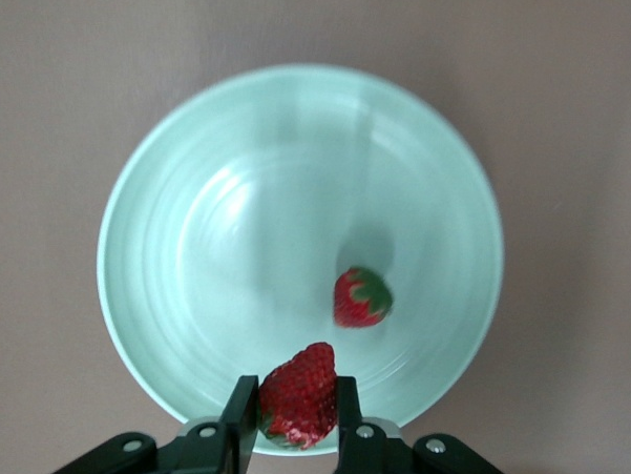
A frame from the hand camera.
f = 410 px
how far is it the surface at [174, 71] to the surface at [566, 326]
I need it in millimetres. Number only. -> 260
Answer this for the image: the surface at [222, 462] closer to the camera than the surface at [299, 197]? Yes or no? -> Yes
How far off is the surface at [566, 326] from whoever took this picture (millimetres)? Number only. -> 241
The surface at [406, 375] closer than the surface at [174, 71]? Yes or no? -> No
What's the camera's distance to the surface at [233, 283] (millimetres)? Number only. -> 215
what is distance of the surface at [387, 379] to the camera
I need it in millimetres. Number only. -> 227
